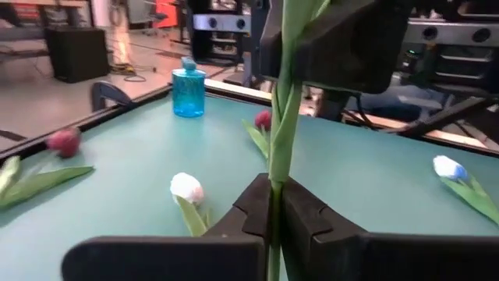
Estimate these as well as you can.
Give the true size of the blue vase along its longest axis.
Options: 3 centimetres | 11 centimetres | 6 centimetres
11 centimetres
How wide is the blue vase where the fingers would close on it?
Options: 2 centimetres | 6 centimetres | 9 centimetres | 4 centimetres
6 centimetres
The stem @ 276,184 is how far from the camera?
Options: 9 centimetres | 4 centimetres
9 centimetres
